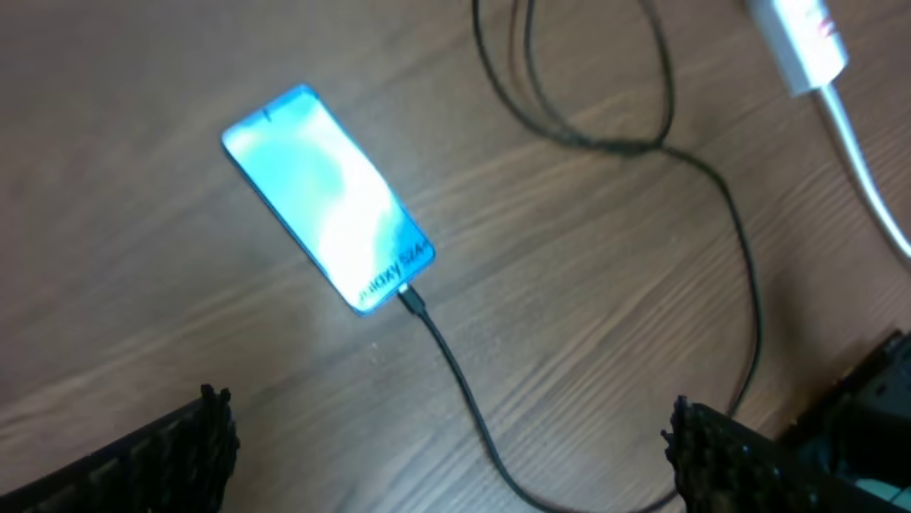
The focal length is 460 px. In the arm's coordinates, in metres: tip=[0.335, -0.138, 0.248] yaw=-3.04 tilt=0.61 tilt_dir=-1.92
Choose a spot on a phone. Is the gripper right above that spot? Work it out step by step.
Phone: at (320, 185)
Where the gripper would land: (352, 332)
Error right in the picture ≈ -0.027 m
Error up in the picture ≈ 0.104 m
Picture right, in the arm's axes = (cos(yaw), sin(yaw)) = (cos(-3.04), sin(-3.04)) = (-0.995, -0.101)
Picture up, in the arm's axes = (-sin(yaw), cos(yaw)) = (0.101, -0.995)
Move = error right × picture right + error up × picture up = -0.027 × (-0.995, -0.101) + 0.104 × (0.101, -0.995) = (0.037, -0.101) m
New position = tip + move = (0.335, -0.138) + (0.037, -0.101) = (0.372, -0.239) m
Distance to move = √(0.037² + (-0.101)²) = 0.108 m
Lined up (within 0.02 m)? 0.108 ≥ 0.02, so no
